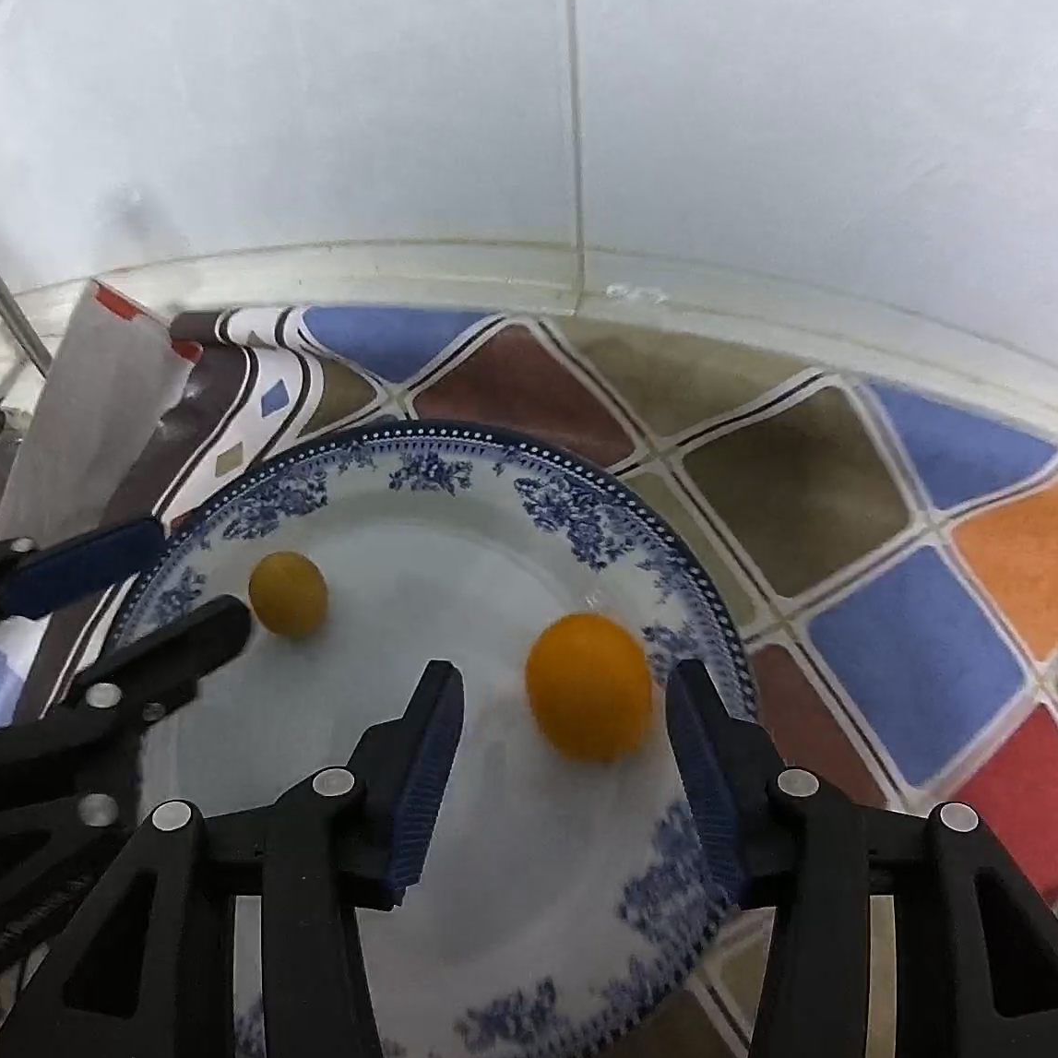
The photo places the large round orange at (589, 687) at a depth of one hundred thirty-two millimetres.
For the large round orange at (589, 687), the width is thirty-one millimetres.
